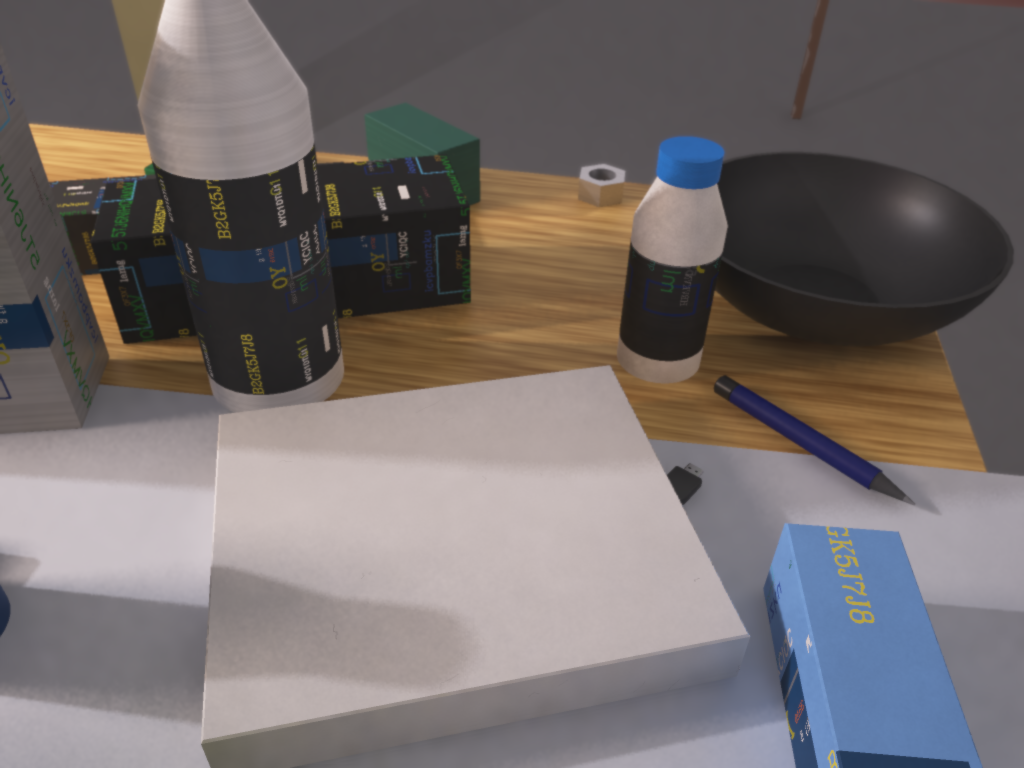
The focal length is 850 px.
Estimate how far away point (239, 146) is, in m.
0.34
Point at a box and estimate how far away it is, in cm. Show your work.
Location: (447, 569)
Edges: (209, 596), (697, 534)
Size in pixels = √((697 - 209)² + (596 - 534)²) = 492 px
Actual size ≈ 18.8 cm
Depth = focal length × actual size / size in pixels = 850 × 18.8 / 492 = 32.5 cm
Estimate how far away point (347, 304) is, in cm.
49.3
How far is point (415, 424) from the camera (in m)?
0.39
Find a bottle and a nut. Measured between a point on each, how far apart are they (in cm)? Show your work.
Bottle: at (673, 263), depth ≈ 41.2 cm
Nut: at (601, 185), depth ≈ 60.3 cm
Difference in the image plane ≈ 8.4 cm
Depth difference = 60.3 - 41.2 = 19.1 cm
Distance = √(difference in the image plane² + depth difference²) = √(8.4² + 19.1²) = 20.9 cm
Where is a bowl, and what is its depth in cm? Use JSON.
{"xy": [853, 248], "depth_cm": 55.3}
